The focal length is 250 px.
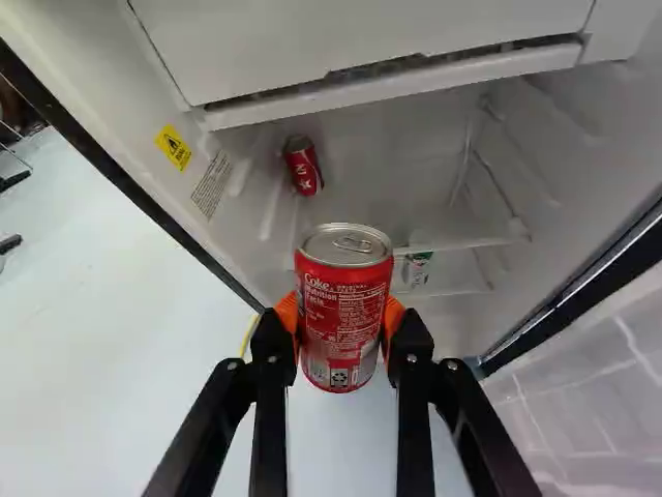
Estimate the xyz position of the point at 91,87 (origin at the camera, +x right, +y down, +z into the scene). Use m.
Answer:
(-0.155, -0.109, 0.147)

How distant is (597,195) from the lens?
0.25 meters

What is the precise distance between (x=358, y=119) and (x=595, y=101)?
366 millimetres

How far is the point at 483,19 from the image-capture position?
0.559 feet

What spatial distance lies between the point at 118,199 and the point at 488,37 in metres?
1.88

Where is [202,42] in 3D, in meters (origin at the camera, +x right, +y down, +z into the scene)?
(-0.099, -0.157, 0.171)

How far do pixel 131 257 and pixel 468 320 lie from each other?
135.3 centimetres

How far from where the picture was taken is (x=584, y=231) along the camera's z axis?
272mm

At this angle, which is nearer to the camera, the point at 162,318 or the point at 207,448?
the point at 207,448

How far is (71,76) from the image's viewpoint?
136 mm

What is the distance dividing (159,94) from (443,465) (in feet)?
2.56

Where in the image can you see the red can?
[345, 310]

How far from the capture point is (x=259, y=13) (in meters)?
0.16

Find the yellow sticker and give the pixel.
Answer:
[172,146]

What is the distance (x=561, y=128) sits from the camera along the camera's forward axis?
282 millimetres

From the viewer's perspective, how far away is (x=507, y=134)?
392 millimetres

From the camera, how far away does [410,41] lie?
0.18m

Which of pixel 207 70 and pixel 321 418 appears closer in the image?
pixel 207 70

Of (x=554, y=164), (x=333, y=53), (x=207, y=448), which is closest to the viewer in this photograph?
(x=207, y=448)
